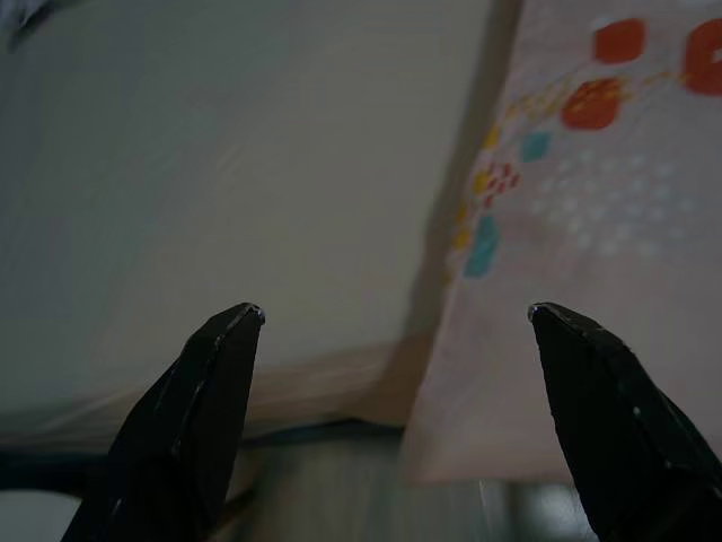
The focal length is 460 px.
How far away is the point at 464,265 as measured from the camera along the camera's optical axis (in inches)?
10.14

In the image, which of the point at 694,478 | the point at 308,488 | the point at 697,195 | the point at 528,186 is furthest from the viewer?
the point at 308,488

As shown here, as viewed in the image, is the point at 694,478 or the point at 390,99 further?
the point at 390,99

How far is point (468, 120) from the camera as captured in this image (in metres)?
0.402

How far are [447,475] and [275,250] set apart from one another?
9.86 inches

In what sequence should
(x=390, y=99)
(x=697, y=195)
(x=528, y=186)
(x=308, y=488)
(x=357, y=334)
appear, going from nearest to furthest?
1. (x=697, y=195)
2. (x=528, y=186)
3. (x=357, y=334)
4. (x=390, y=99)
5. (x=308, y=488)

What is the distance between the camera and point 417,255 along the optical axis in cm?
36.5

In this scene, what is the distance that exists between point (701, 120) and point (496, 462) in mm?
187

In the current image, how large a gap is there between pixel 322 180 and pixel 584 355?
35.9cm

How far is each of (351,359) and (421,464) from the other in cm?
14.4

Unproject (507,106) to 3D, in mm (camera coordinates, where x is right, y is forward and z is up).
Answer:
(86, 278, 99)

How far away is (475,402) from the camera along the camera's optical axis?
0.219 metres

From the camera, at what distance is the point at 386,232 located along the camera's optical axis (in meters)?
0.382

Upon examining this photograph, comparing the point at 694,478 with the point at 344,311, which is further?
the point at 344,311

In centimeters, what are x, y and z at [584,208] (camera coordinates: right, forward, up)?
(10.8, 22.6, 3.0)

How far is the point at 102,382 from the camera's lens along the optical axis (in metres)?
0.400

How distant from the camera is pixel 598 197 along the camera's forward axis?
22.5cm

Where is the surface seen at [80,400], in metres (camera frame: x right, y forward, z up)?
(-0.249, 0.402, -0.115)

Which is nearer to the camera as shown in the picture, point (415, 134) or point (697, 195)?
point (697, 195)

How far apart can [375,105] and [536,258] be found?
27.4 centimetres

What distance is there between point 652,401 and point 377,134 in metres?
0.386

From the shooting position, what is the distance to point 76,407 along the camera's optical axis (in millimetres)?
405

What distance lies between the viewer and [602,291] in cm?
21.0
